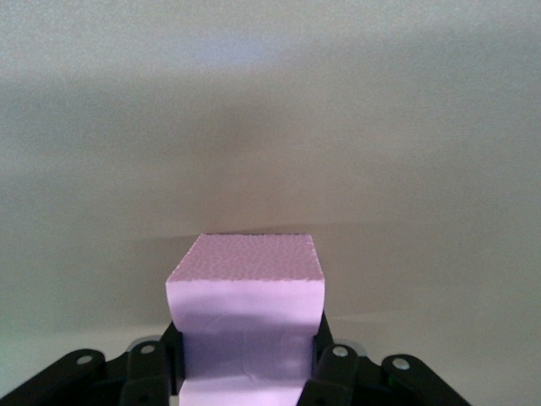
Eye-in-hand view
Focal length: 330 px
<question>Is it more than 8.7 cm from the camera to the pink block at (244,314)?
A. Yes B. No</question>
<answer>A</answer>
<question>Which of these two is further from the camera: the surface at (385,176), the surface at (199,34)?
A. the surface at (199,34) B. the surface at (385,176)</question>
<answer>B</answer>
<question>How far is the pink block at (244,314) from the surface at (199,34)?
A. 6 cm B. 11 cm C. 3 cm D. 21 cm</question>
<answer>B</answer>
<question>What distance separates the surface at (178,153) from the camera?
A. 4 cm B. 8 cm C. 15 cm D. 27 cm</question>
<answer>C</answer>
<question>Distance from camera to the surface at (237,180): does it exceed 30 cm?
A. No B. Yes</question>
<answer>A</answer>
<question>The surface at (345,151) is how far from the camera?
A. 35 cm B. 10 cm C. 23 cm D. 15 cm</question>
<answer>D</answer>
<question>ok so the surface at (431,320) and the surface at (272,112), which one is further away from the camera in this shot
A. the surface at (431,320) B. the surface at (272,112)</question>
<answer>A</answer>
